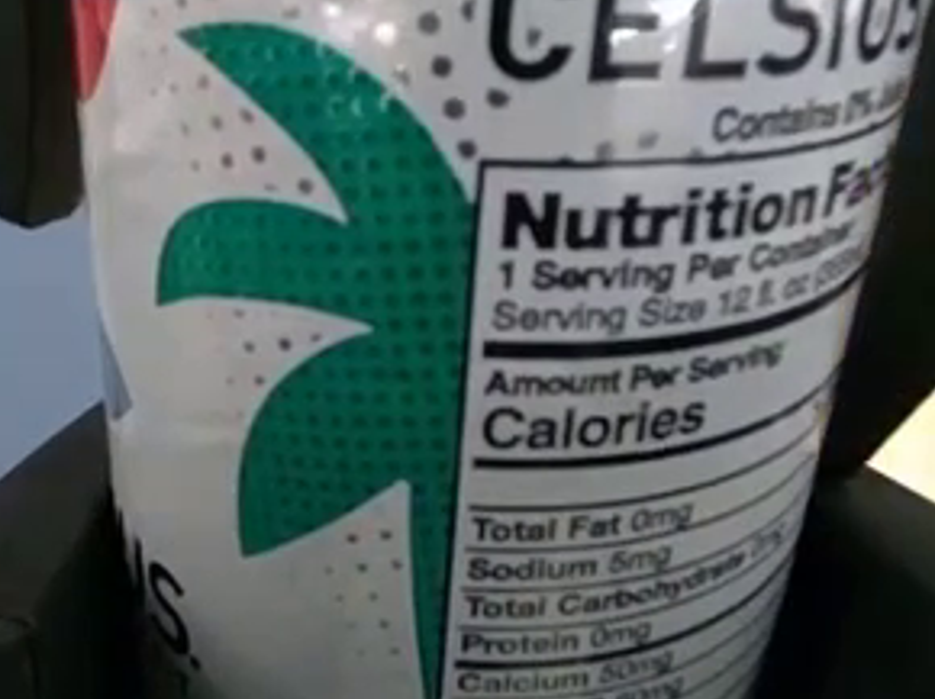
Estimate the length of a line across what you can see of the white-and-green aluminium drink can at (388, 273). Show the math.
True size ≈ 5.1 cm
Edge pixels: (94, 271), (861, 278)
Size in the image = √((861 - 94)² + (278 - 271)²) = 767 px
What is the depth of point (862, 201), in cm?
6.5
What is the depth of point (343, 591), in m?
0.069
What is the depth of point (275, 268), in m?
0.062
